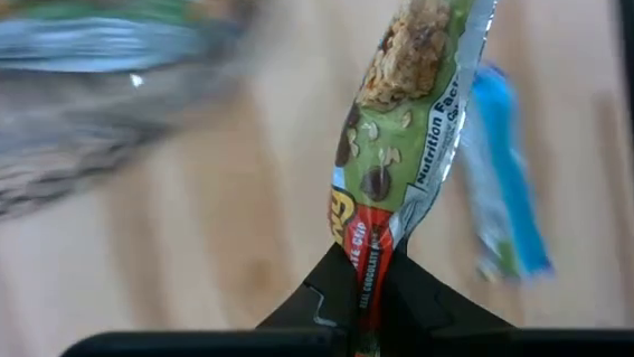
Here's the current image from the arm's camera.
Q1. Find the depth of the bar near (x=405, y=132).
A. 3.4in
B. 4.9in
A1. A

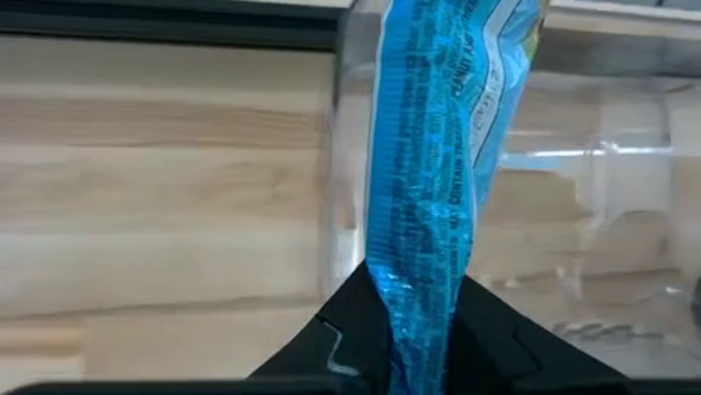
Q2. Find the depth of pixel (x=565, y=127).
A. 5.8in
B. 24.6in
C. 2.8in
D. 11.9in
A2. D

